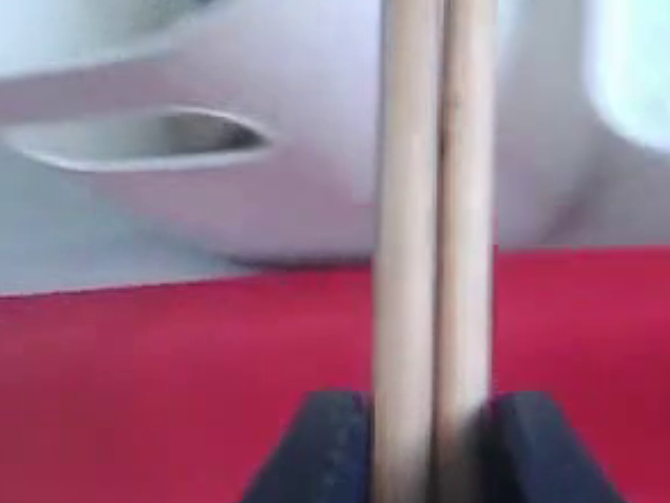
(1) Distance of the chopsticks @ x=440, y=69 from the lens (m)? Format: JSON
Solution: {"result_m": 0.115}
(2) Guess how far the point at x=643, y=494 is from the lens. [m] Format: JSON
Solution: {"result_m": 0.277}
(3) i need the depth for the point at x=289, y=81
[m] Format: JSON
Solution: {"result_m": 0.241}
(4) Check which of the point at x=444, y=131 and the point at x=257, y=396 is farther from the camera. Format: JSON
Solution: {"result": "point at x=257, y=396"}
